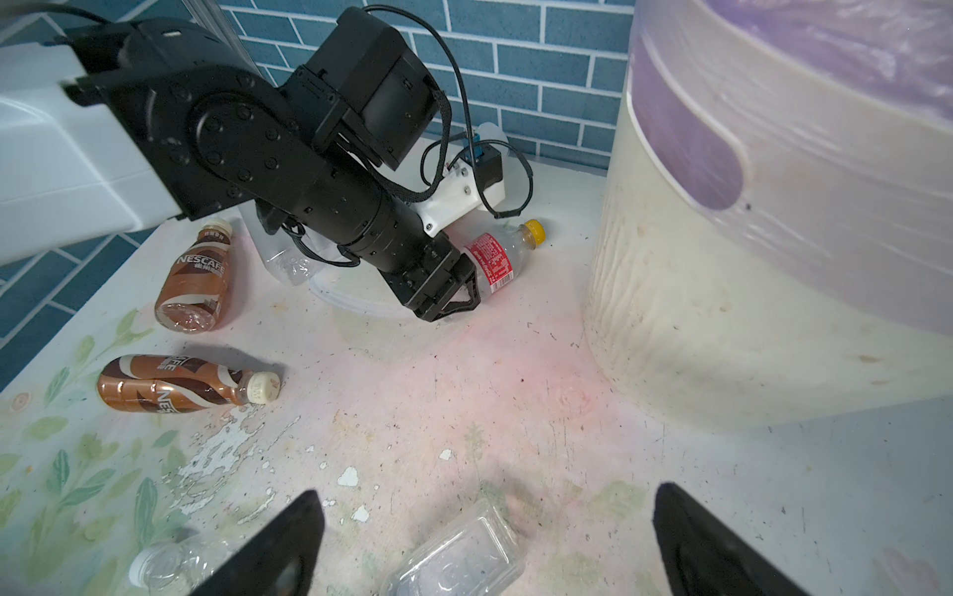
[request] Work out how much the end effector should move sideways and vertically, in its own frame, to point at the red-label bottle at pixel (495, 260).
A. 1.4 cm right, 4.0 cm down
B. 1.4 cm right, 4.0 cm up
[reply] A. 1.4 cm right, 4.0 cm down
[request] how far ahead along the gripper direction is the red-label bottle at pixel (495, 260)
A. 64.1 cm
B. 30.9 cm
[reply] B. 30.9 cm
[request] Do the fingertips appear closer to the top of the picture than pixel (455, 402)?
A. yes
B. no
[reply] B. no
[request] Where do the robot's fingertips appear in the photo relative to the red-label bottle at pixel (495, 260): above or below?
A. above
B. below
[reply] B. below
